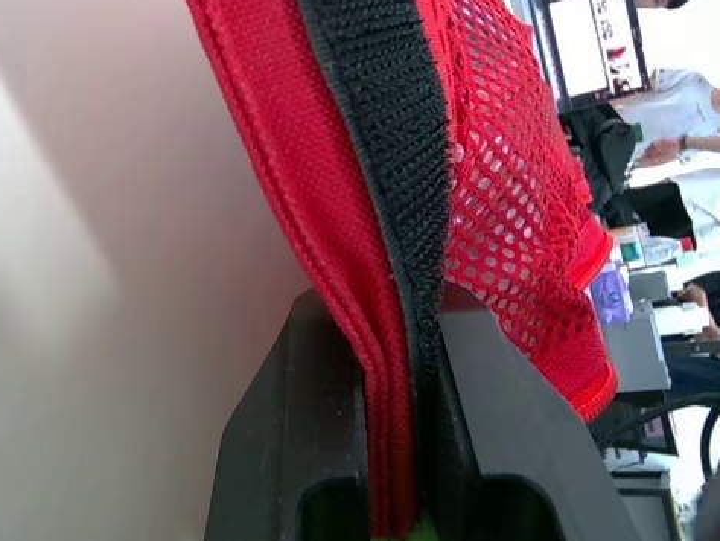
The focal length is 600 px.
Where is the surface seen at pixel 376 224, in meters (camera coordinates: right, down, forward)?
(0.002, -0.005, 0.064)

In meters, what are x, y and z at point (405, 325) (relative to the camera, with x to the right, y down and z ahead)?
(0.005, 0.006, 0.065)

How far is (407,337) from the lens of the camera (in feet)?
0.215

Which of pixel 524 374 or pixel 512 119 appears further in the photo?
pixel 512 119

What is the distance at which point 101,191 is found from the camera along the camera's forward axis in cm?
8.7

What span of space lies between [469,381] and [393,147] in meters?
0.027

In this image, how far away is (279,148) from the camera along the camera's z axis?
0.061 metres

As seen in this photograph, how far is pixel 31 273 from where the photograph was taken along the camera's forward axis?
0.077 metres

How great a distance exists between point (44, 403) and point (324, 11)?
5.9 centimetres

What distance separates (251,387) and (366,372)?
1.3cm

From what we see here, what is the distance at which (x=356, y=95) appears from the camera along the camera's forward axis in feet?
0.211

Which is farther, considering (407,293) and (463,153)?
(463,153)

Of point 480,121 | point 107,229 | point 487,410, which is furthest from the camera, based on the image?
point 480,121

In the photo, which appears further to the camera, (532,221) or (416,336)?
(532,221)

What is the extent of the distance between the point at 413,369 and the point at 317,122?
2.8cm

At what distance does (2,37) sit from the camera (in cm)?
8.1

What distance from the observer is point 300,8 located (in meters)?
0.061

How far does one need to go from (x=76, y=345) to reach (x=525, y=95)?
0.115 metres

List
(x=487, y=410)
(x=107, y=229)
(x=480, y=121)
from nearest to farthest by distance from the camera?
(x=487, y=410)
(x=107, y=229)
(x=480, y=121)

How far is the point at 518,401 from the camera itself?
0.208ft

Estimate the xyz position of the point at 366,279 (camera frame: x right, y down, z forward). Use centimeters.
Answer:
(0.1, 0.1, 6.4)

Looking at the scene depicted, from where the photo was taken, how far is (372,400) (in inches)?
2.60

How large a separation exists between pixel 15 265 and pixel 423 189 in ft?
0.177
